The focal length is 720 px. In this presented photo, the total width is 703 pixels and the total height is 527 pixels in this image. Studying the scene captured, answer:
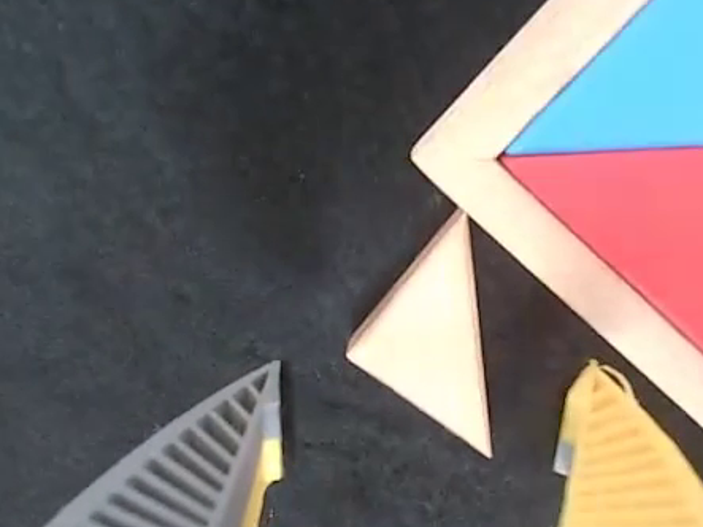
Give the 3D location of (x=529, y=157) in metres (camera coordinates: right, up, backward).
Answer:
(0.029, 0.017, -0.120)

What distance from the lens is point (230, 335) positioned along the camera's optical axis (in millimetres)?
139

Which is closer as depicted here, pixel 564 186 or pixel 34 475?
pixel 564 186

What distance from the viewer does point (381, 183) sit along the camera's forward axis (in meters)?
0.127

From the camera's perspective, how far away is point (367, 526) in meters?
0.151

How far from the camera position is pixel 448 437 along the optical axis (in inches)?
5.62

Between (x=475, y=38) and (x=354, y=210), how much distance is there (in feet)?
0.114

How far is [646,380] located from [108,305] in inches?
4.03

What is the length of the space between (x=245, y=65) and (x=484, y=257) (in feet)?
0.175

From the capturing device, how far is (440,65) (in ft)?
0.392

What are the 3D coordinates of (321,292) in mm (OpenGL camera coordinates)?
(-6, -5, -134)

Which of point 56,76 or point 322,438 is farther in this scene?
point 322,438

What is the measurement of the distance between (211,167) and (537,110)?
5.6cm

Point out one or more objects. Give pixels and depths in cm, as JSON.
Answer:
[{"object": "tray", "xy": [462, 162], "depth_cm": 12.2}]

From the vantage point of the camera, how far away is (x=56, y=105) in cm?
12.6

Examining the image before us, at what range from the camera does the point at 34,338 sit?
142 mm

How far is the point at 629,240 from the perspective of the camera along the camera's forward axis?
12.4cm
